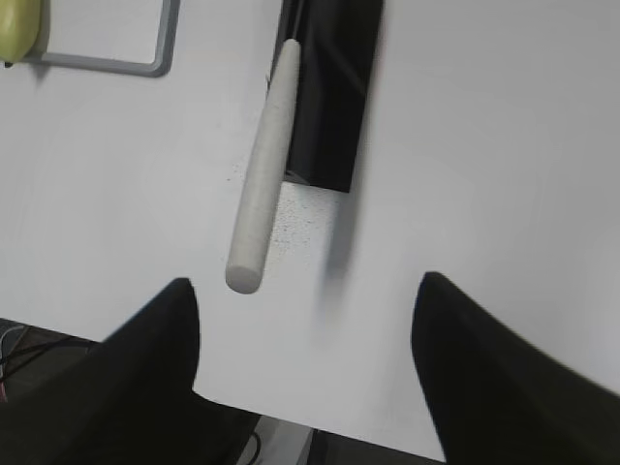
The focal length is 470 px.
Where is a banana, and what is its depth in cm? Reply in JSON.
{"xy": [20, 15], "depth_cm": 37.4}
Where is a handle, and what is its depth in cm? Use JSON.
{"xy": [267, 160], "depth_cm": 23.3}
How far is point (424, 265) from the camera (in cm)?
36.5
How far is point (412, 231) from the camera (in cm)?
36.7
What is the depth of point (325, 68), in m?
0.307
